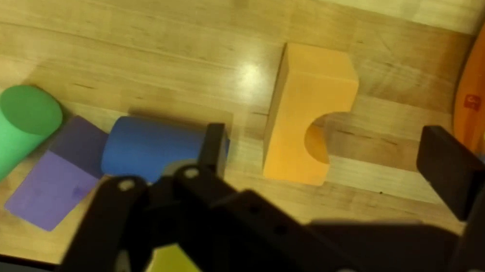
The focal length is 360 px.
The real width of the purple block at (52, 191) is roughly 4 cm.
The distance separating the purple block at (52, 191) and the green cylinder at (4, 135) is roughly 5 cm.
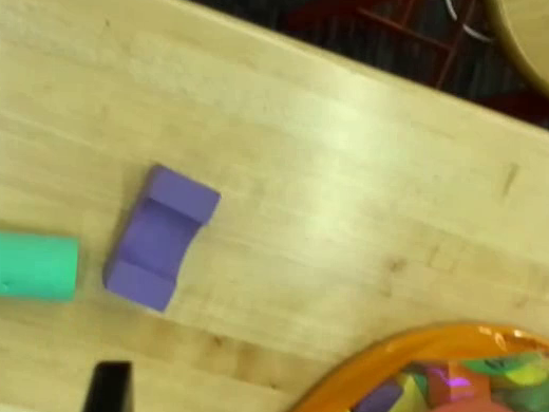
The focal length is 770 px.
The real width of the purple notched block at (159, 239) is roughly 4 cm.
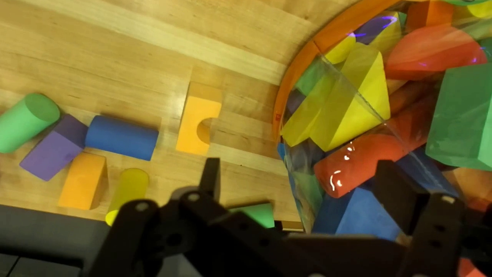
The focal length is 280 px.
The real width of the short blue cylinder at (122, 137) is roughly 4 cm.
